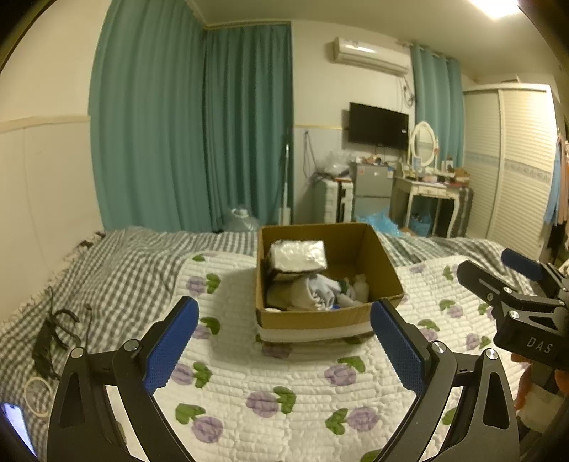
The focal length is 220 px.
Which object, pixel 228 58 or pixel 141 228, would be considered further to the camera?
pixel 228 58

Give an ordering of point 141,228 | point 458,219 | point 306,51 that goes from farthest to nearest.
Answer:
1. point 458,219
2. point 306,51
3. point 141,228

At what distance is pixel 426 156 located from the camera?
2.036 meters

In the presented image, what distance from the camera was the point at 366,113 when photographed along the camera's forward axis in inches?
74.23

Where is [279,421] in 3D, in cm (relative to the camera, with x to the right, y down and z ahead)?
(-0.5, 24.5, 21.9)

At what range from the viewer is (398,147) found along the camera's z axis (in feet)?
6.652

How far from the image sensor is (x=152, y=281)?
1.282 feet

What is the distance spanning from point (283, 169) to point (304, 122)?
21.72 inches

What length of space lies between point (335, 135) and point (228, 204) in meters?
1.356

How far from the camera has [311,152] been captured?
2115 millimetres

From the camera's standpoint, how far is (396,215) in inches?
84.57

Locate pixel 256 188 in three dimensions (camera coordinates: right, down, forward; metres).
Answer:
(-0.281, -0.534, 2.273)

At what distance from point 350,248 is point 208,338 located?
0.332 m

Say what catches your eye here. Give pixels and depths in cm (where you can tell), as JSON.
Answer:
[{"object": "white wrapped pack", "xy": [296, 254], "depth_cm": 33.6}, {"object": "open cardboard box", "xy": [319, 318], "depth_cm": 27.4}, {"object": "phone", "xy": [16, 426]}, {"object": "grey checked blanket", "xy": [117, 270], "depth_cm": 37.2}]

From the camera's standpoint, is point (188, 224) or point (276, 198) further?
point (276, 198)

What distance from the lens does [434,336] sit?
0.305 m

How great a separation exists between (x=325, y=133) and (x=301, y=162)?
0.395m

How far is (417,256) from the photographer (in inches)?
20.55
